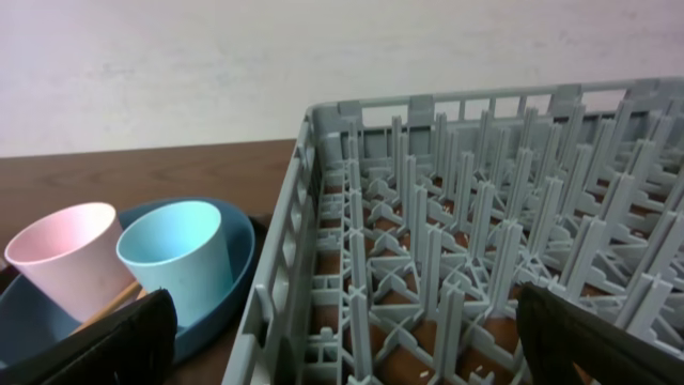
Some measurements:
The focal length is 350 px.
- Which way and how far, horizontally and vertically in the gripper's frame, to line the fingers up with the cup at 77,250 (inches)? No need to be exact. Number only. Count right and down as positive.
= (-7, 3)
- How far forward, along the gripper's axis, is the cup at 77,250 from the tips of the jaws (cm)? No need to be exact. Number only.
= 14
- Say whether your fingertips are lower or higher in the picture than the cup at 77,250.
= lower
